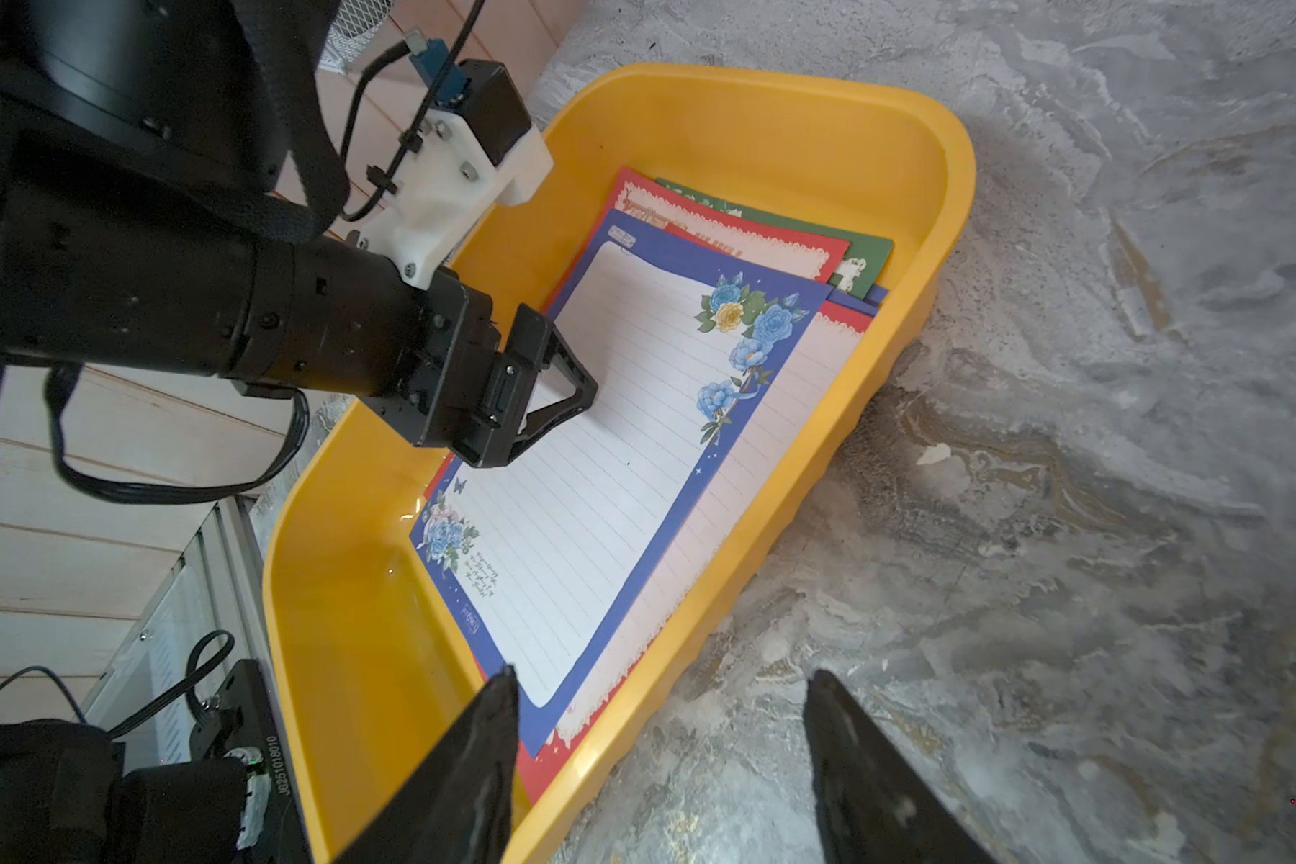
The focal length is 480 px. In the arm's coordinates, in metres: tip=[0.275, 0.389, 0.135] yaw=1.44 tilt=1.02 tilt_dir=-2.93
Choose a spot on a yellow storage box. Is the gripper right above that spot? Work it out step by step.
Yellow storage box: pixel (857, 157)
Spot straight below the gripper: (812, 693)
Offset right in the picture: about 0.056 m
Offset up in the picture: about 0.196 m
Picture right, in the arm's axes = (cos(yaw), sin(yaw)) = (cos(1.44), sin(1.44)) = (0.130, 0.991)
Picture up, in the arm's axes = (-sin(yaw), cos(yaw)) = (-0.991, 0.130)
Move = offset right * picture right + offset up * picture up = 0.056 * (0.130, 0.991) + 0.196 * (-0.991, 0.130) = (-0.187, 0.081) m
Target = tip + move = (0.275, 0.389) + (-0.187, 0.081) = (0.088, 0.470) m
Length of the move = sqrt((-0.187)^2 + 0.081^2) = 0.204 m
Lined up (within 0.02 m)? 0.204 >= 0.02, so no
